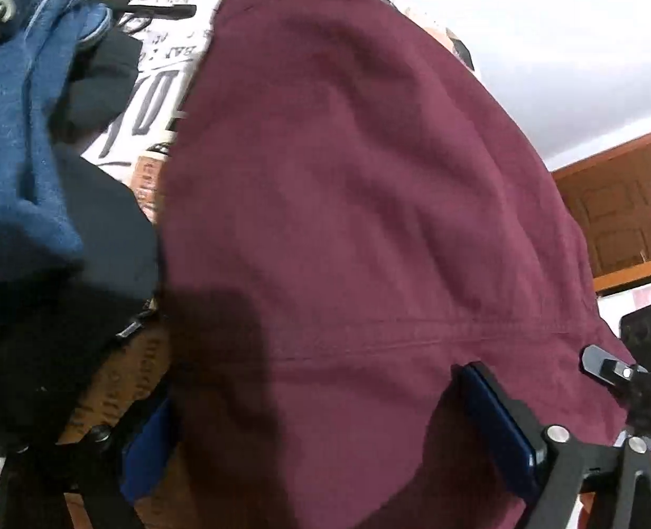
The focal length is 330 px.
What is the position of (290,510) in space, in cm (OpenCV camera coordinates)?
(-1.1, 7.1, 7.4)

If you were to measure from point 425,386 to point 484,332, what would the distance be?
0.04 meters

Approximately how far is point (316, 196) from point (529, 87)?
168.8 cm

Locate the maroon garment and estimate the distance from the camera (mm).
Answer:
(371, 231), 104 mm

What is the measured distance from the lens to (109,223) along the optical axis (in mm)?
84

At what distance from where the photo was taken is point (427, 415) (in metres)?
0.10

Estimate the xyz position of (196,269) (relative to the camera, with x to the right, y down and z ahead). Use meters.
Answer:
(-0.039, 0.001, 0.094)

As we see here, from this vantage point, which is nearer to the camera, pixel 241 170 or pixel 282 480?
pixel 282 480

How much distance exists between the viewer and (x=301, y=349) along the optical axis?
0.290 ft

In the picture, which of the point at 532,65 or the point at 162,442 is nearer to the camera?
the point at 162,442

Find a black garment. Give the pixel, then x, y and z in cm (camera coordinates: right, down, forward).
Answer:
[81, 273], at (-6.8, 0.2, 7.1)

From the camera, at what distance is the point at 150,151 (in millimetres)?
128

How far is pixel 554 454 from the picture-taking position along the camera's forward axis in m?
0.05

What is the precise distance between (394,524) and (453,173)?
0.12 metres

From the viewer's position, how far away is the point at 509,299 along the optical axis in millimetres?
120

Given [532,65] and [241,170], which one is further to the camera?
[532,65]

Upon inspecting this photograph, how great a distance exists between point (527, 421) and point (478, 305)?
5.4 centimetres

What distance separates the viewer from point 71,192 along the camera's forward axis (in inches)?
2.78

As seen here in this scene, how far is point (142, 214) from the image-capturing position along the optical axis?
3.84 inches
